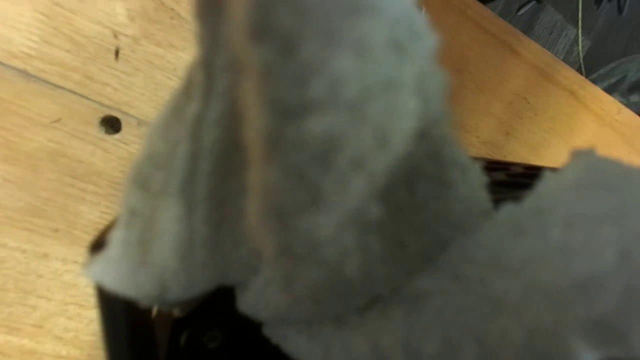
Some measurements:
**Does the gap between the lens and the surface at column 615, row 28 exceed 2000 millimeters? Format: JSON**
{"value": false}

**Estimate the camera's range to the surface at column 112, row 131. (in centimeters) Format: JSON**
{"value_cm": 17.7}

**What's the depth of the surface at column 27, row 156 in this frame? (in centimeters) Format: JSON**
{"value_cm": 16.9}

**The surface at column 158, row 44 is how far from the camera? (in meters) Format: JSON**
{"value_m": 0.176}

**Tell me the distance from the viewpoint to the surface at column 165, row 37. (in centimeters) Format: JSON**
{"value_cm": 17.7}

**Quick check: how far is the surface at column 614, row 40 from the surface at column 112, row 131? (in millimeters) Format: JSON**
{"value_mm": 1748}

